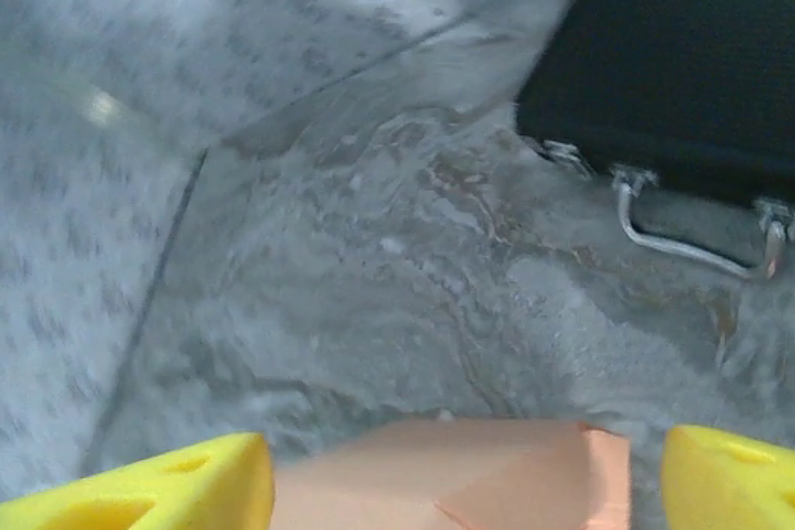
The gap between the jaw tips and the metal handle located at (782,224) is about 27 centimetres.
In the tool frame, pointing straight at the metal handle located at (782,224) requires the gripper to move down.
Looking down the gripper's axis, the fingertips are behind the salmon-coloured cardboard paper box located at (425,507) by 8 centimetres.
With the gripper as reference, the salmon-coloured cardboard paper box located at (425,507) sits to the left.
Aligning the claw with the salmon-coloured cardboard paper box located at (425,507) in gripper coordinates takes 1 centimetre left and 11 centimetres down.
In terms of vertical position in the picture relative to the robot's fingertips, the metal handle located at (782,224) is further up.
